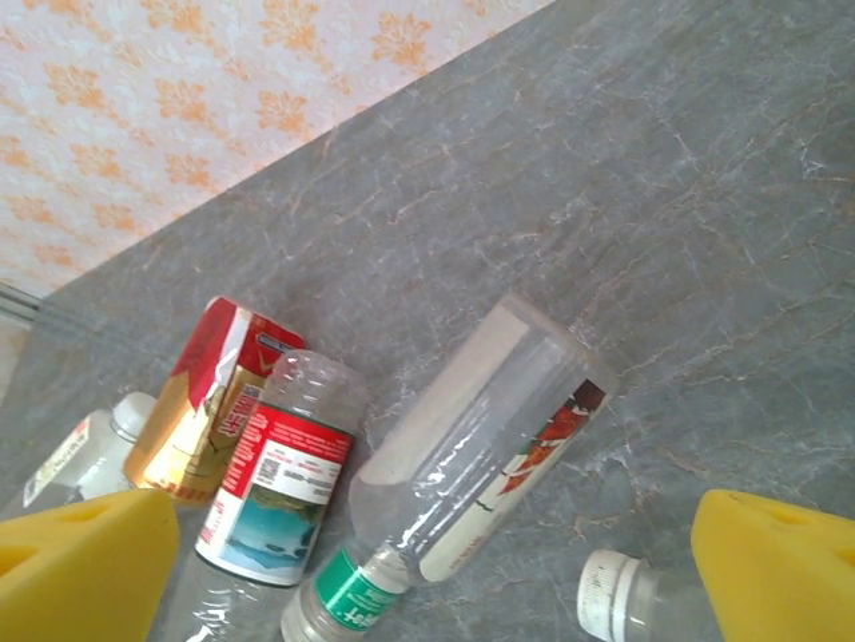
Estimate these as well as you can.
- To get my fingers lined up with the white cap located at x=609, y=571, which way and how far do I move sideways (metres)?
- Approximately 0.066 metres right.
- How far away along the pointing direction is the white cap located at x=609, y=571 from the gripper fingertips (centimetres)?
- 6.5 centimetres along the approach axis.
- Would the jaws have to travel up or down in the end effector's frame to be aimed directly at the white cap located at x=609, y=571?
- Go down.
